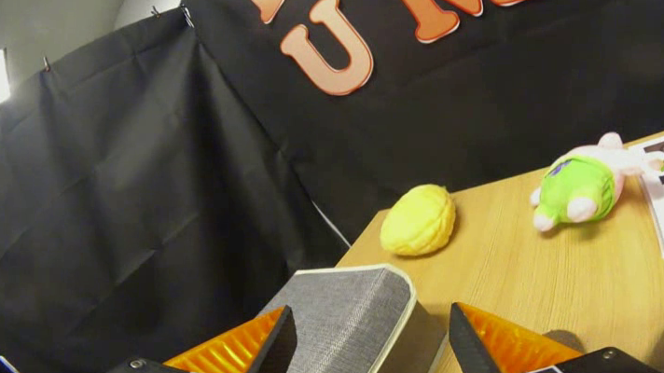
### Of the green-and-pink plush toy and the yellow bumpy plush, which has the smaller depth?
green-and-pink plush toy

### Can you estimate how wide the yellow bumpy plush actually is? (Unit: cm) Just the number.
14.4

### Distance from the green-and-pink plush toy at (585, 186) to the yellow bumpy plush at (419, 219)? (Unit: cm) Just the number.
31.5

